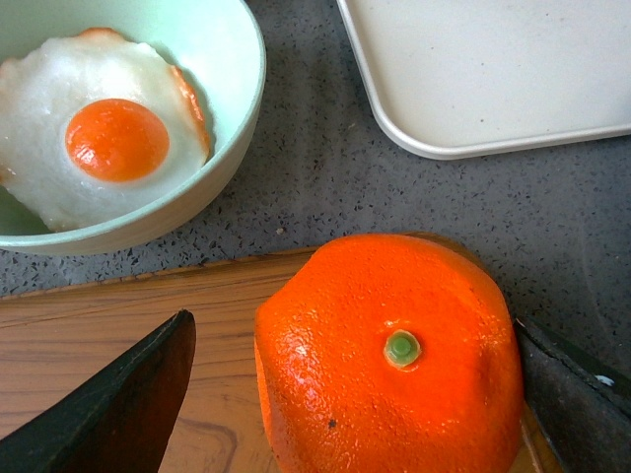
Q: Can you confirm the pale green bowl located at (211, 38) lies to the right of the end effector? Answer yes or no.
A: No
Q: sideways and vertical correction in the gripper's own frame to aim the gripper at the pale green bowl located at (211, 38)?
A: 5.2 cm left / 6.1 cm up
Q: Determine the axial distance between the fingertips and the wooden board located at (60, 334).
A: Approx. 2.6 cm
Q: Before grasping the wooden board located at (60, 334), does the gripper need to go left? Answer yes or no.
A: Yes
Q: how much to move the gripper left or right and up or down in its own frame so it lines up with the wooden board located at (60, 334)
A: 9.8 cm left / 2.8 cm down
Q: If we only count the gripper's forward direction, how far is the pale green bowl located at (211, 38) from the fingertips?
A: Approx. 10.9 cm
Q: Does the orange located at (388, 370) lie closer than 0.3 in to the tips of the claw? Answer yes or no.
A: No
